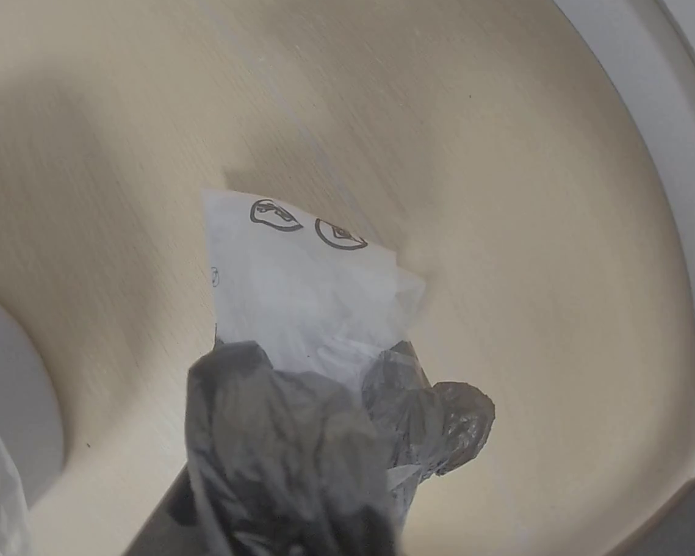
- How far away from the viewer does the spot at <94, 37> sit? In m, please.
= 0.135
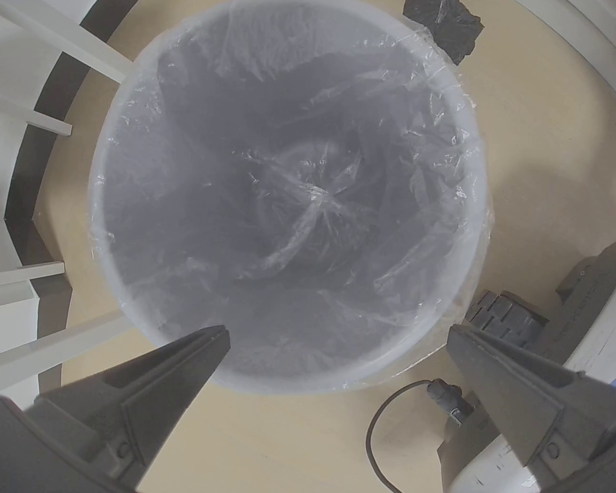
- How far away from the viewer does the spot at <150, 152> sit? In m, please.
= 0.144
